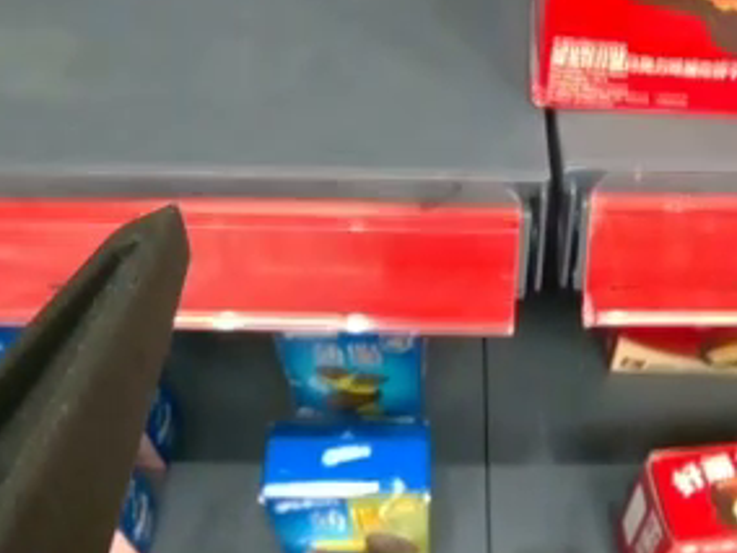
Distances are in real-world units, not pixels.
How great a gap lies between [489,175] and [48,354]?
0.173m

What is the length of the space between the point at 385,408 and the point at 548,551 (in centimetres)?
16.0

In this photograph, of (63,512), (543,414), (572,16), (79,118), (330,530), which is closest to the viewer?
(63,512)

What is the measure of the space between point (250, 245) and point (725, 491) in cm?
39.8

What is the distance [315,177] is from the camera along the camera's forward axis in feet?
0.837

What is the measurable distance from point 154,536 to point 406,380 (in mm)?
215

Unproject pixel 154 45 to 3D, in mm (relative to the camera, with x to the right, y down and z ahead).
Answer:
(-72, -79, 295)

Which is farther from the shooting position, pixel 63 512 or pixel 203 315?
pixel 203 315

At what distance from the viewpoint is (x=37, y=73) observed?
0.291 m

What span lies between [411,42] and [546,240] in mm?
85

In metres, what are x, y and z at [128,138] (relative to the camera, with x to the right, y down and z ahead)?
(-0.074, -0.043, 0.271)

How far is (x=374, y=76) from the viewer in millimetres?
279

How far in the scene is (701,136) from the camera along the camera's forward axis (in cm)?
25.0

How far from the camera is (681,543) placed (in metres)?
0.507

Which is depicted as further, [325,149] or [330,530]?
[330,530]

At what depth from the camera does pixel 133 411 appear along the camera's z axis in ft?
0.352

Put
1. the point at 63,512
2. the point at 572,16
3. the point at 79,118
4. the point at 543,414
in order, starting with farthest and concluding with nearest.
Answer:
the point at 543,414, the point at 79,118, the point at 572,16, the point at 63,512

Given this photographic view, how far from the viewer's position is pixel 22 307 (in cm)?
27.5

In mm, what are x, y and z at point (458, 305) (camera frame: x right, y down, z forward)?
(28, 9, 260)

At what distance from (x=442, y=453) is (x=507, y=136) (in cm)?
44.5

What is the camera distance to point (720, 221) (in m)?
0.239

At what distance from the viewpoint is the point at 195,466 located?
2.188 ft

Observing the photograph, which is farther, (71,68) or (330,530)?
(330,530)
